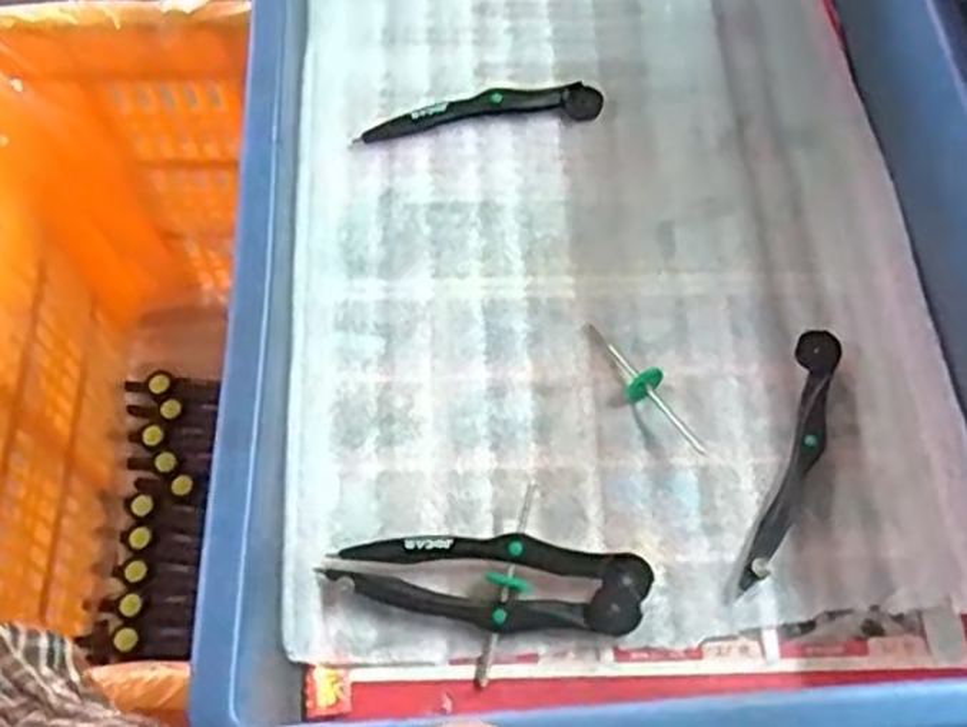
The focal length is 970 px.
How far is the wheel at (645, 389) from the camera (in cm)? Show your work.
Edges: (585, 324), (704, 455)
Physical size ~ 7.1 cm
Size in pixels = sqrt((704 - 585)**2 + (455 - 324)**2) = 177 px
Depth = focal length * physical size / size in pixels = 970 * 7.1 / 177 = 38.9 cm
